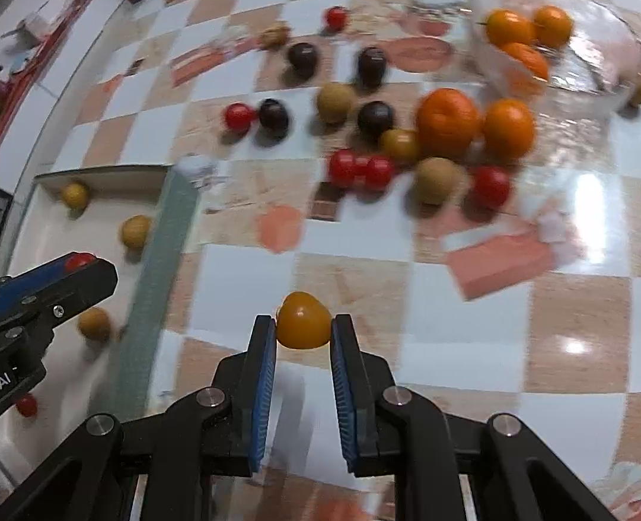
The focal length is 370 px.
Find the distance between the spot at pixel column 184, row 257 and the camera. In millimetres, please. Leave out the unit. 236
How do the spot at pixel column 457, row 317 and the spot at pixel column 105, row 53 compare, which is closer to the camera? spot at pixel column 457, row 317
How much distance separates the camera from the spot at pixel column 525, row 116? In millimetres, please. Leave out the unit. 163
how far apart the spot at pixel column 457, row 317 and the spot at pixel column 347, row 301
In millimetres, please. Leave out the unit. 59
